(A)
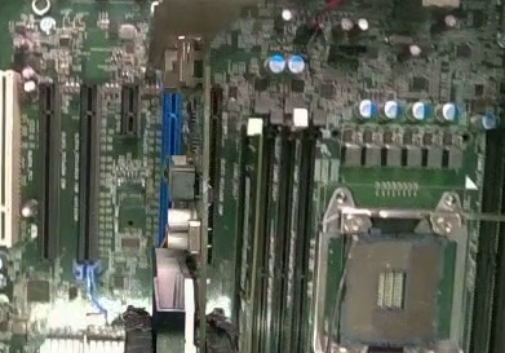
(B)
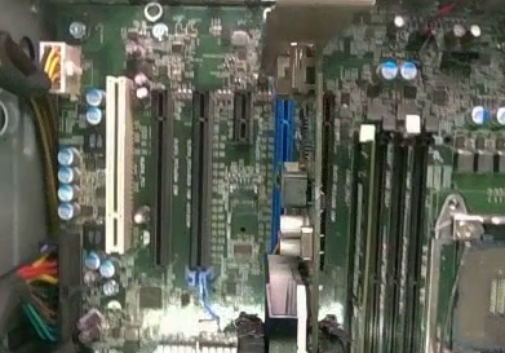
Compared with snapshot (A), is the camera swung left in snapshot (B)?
yes
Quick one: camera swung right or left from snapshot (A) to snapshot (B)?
left
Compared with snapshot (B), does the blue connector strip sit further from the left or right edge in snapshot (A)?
right
